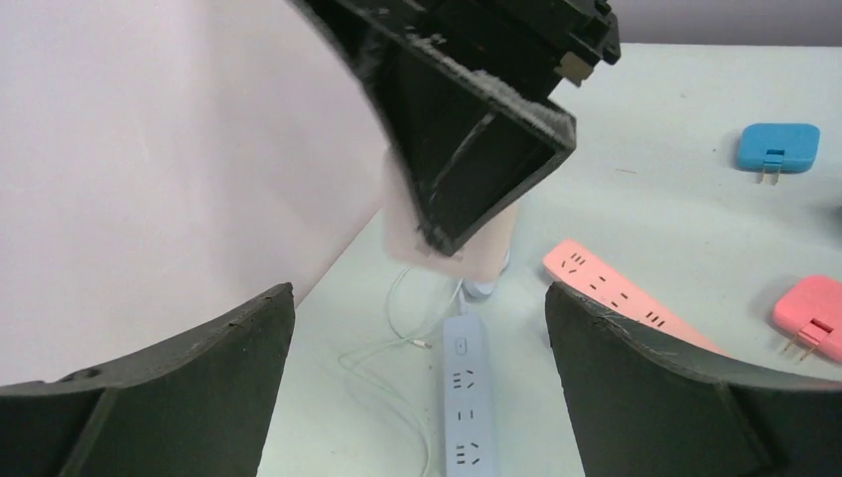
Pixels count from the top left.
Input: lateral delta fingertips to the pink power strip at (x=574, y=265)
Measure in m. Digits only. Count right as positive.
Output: 0.163
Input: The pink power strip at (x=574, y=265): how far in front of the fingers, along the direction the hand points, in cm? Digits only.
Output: 19.0
